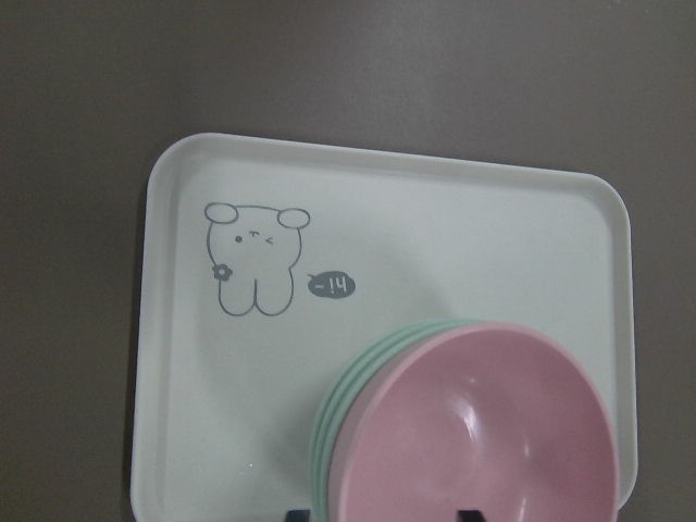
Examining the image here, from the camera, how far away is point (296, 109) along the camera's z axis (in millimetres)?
302

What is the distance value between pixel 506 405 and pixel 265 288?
14.5 centimetres

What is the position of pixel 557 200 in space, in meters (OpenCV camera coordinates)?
(0.140, -0.042, 0.339)

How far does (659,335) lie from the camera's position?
0.354 meters

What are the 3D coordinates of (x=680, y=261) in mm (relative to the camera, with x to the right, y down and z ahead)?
(239, -2, 364)

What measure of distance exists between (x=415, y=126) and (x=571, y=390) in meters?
0.179

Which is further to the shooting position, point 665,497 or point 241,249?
point 665,497

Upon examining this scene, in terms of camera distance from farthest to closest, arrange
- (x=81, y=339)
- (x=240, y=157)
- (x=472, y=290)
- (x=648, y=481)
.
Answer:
(x=648, y=481)
(x=472, y=290)
(x=240, y=157)
(x=81, y=339)

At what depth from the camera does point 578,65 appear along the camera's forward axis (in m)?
0.356

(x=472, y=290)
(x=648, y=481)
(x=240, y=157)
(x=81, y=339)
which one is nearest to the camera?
(x=81, y=339)

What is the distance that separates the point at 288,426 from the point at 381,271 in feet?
0.340

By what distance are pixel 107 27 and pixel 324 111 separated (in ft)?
0.421

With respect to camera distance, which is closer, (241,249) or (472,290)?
(241,249)

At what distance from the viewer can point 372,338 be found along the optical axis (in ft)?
0.981

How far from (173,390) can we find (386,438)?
116 millimetres

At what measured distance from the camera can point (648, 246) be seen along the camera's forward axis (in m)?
0.356

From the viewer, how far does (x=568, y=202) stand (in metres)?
0.341

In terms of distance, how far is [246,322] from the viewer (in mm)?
282

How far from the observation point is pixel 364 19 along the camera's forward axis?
0.319 meters

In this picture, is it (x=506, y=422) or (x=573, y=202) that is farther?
(x=573, y=202)

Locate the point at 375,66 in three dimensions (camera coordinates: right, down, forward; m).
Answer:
(0.017, -0.124, 0.317)

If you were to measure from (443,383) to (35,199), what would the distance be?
0.769 ft

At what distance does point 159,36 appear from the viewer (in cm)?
28.6
